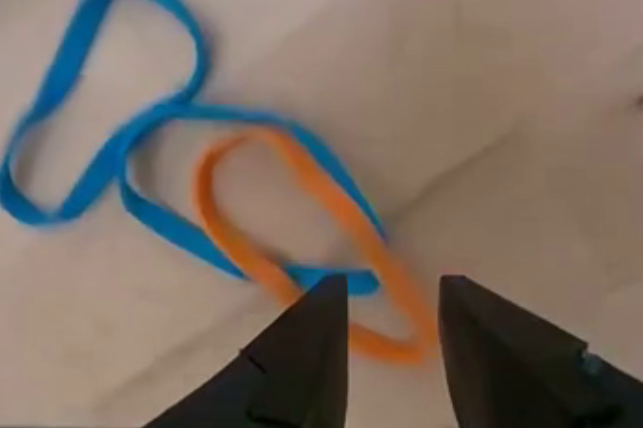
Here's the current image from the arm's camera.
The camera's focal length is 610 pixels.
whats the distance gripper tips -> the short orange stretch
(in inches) Looks like 1.8 inches.
